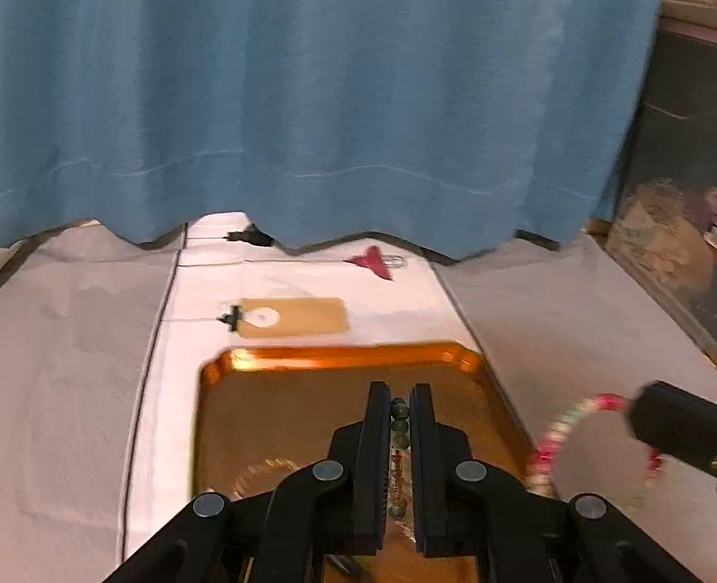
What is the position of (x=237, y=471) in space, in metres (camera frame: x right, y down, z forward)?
(-0.091, 0.130, 0.254)

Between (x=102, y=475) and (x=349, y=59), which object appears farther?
(x=349, y=59)

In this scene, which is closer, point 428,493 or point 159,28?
point 428,493

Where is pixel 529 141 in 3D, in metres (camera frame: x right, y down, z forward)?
(0.199, -0.180, 0.408)

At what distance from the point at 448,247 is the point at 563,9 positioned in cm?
33.0

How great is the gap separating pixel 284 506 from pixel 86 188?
1.740 feet

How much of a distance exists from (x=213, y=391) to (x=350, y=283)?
0.673 ft

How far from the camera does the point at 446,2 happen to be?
1.018 feet

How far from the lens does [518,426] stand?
0.285 m

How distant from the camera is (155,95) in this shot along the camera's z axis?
0.349 metres

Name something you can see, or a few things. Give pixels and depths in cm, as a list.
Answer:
- blue curtain [309, 55]: 32.6 cm
- kraft tag [294, 317]: 39.4 cm
- copper tray [341, 356]: 34.8 cm

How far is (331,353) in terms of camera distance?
346 mm

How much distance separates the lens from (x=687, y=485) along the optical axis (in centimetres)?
23.5

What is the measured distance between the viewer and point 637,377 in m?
0.351

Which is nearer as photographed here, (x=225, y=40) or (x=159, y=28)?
(x=159, y=28)

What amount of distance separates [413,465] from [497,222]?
43.1 cm

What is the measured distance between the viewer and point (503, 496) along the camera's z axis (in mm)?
68

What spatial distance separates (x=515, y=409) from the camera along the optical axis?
0.320 m
